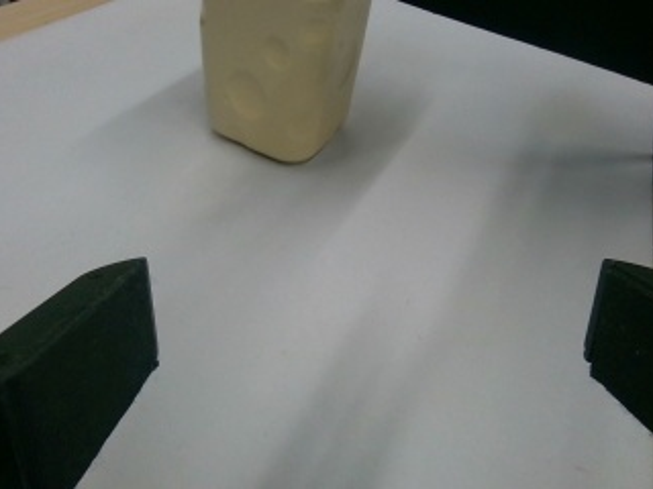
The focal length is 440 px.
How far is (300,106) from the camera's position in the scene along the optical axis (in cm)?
25.8

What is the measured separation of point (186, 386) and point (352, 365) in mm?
76

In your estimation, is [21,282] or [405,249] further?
[405,249]

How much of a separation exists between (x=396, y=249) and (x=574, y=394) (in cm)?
11.7

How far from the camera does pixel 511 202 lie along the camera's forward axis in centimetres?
30.5

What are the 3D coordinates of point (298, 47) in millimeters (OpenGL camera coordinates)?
(-14, 103, -230)

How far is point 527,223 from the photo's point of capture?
0.964 ft

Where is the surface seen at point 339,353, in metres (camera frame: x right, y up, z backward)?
(0.006, -0.053, -0.215)

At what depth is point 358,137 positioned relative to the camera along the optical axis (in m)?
0.328

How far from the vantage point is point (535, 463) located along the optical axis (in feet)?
0.634

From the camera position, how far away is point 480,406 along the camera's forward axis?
0.207 m

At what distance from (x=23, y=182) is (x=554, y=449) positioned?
1.029 ft

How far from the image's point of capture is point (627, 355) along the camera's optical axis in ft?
0.261

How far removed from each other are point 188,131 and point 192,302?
14.0cm

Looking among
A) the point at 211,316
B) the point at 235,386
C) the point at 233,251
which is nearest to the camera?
the point at 235,386

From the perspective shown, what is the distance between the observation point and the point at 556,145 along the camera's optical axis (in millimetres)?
357

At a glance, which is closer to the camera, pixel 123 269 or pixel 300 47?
pixel 123 269

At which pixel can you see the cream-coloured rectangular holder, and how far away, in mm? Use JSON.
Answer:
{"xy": [282, 72], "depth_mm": 243}
